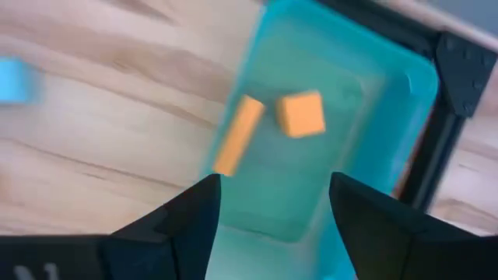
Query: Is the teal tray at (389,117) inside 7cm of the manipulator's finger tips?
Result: no
